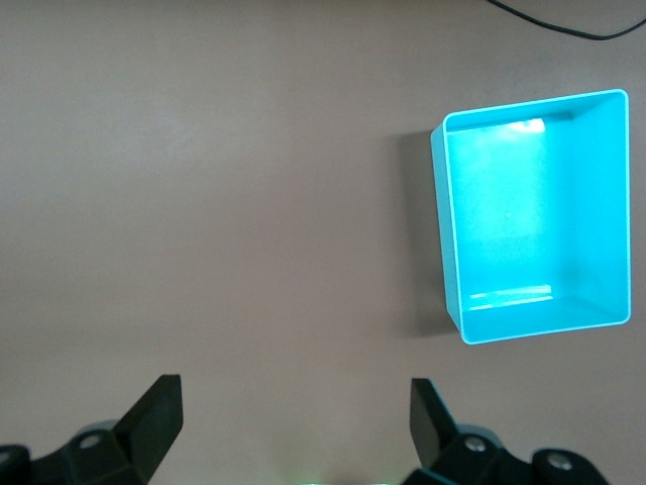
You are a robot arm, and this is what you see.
The distance from the camera to the table at (444,244) is twenty-four inches.
The distance from the camera to point (430,360) is twenty-six inches.
The distance from the camera to point (416,224) is twenty-five inches.
